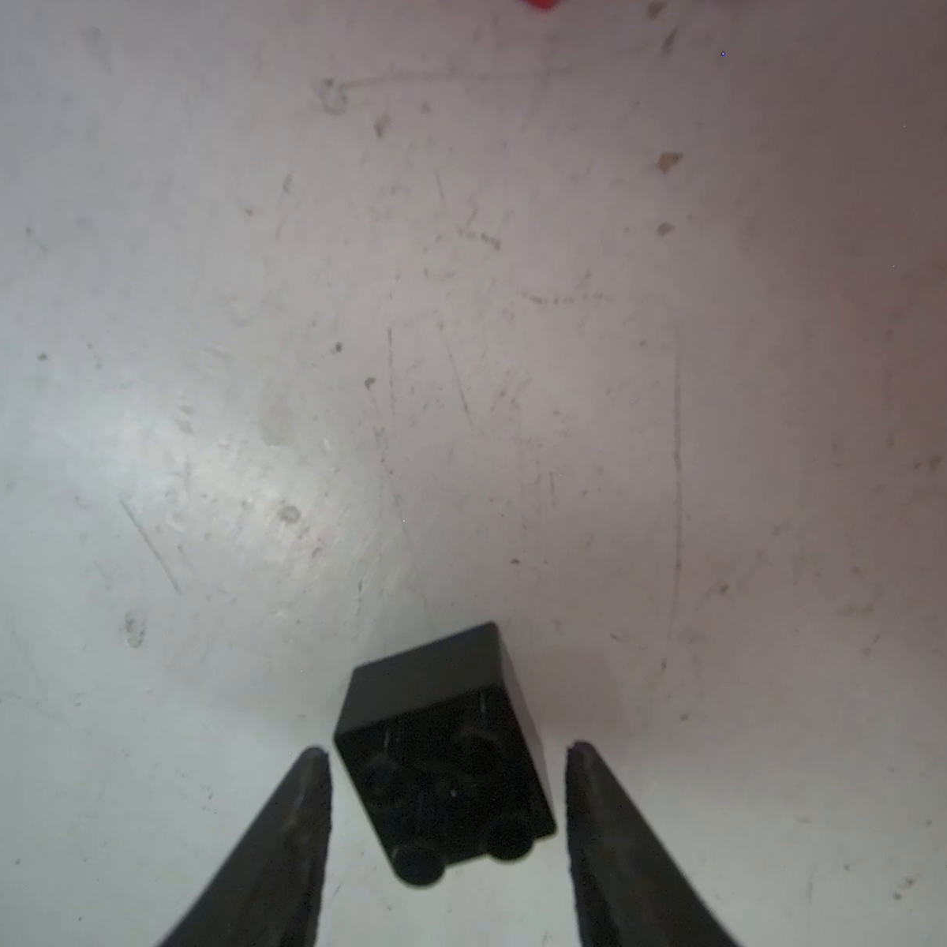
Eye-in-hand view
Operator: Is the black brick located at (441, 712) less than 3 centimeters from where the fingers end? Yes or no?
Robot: yes
